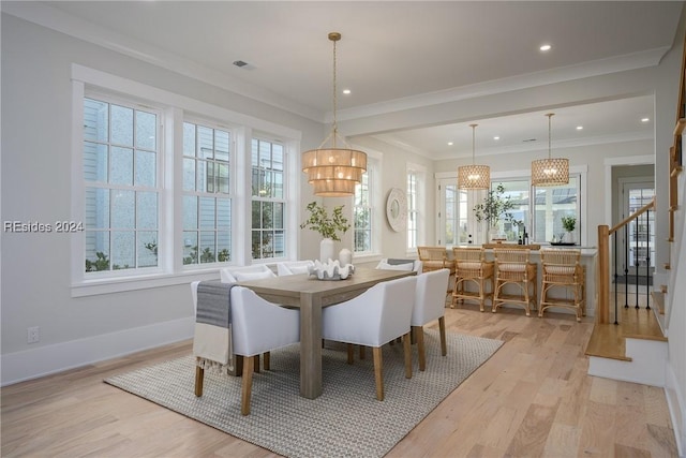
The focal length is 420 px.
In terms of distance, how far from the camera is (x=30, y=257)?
3.18m

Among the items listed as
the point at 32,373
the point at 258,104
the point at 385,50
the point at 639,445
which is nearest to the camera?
the point at 639,445

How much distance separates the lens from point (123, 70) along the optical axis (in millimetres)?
3766

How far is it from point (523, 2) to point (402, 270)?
2544mm

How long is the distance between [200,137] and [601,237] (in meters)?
4.10

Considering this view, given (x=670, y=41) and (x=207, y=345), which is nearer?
(x=207, y=345)

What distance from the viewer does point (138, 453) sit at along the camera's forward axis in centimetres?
212

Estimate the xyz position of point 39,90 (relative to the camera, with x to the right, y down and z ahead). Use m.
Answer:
(-2.34, -1.06, 3.22)

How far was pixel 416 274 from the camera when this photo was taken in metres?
4.33

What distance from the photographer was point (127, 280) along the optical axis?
378 cm

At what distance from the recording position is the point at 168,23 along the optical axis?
11.3ft

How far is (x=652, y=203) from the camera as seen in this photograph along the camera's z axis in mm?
3984

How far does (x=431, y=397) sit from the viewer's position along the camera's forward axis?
2.79m

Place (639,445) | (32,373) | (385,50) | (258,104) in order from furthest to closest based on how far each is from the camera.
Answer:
(258,104), (385,50), (32,373), (639,445)

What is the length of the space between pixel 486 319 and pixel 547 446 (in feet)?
10.5

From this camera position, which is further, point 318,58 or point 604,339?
point 318,58

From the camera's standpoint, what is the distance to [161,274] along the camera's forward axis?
412 cm

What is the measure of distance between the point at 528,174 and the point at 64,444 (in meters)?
8.28

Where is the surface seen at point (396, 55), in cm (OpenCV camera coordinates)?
(51, -167, 403)

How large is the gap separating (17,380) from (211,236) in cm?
211

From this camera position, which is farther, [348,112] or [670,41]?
[348,112]

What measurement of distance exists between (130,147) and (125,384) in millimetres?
2120

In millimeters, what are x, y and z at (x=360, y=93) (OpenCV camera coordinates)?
(219, -1673, 5199)
